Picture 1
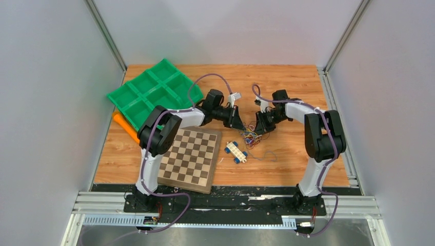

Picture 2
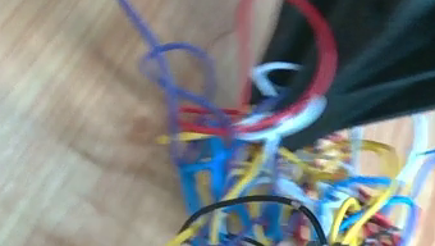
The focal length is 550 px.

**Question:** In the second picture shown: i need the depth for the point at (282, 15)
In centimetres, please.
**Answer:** 17.1

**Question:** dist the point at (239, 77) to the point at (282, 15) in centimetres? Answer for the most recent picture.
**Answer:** 5.3

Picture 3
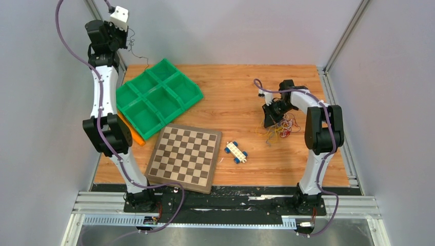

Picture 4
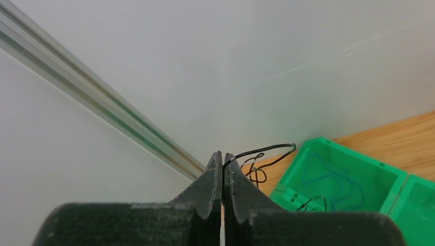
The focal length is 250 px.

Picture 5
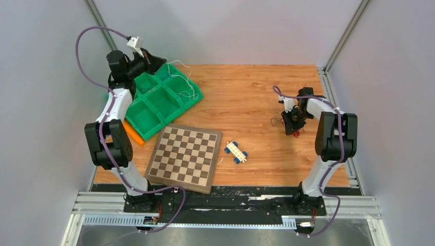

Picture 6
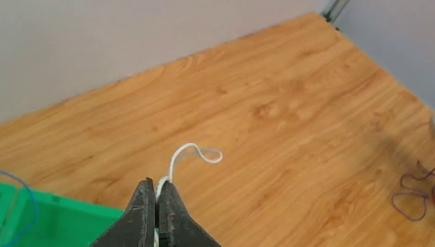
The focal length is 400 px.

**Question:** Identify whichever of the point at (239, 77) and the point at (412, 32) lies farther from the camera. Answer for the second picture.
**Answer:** point at (239, 77)

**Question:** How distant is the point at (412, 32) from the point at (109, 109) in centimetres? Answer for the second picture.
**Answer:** 9.5

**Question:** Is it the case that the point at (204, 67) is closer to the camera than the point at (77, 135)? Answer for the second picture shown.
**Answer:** nope

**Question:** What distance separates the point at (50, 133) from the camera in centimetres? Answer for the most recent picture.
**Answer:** 47.6

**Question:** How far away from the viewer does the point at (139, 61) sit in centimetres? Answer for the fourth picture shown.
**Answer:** 31.4

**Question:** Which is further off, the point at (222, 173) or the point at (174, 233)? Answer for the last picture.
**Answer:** point at (222, 173)

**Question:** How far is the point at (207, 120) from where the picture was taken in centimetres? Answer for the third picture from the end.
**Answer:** 41.8

